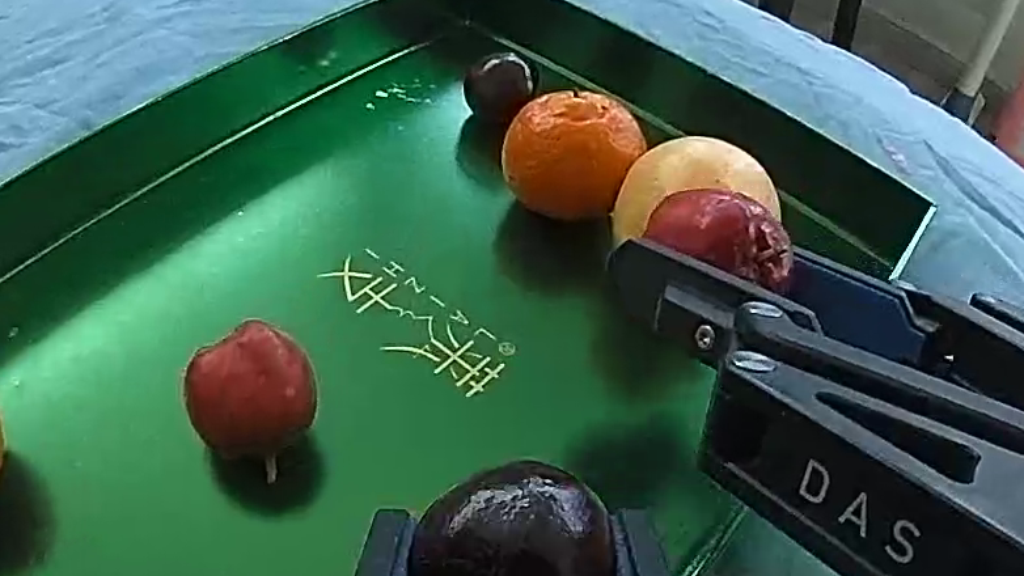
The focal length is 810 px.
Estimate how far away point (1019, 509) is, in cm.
8.2
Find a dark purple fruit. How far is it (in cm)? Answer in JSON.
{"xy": [511, 553], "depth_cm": 10.4}
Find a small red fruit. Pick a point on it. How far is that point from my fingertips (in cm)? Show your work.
Where the fingertips would meet: pixel (502, 538), depth ≈ 13.1 cm
Small red fruit: pixel (249, 393), depth ≈ 17.9 cm
Ahead = object depth − fingertip depth = 17.9 − 13.1 = 4.8 cm
Right of the fingertips ≈ -5.8 cm
Down from the fingertips ≈ -2.0 cm
Distance = √(ahead² + right² + down²) = √(4.8² + (-5.8)² + (-2.0)²) = 7.8 cm
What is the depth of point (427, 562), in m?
0.11
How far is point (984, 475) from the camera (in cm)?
9.0
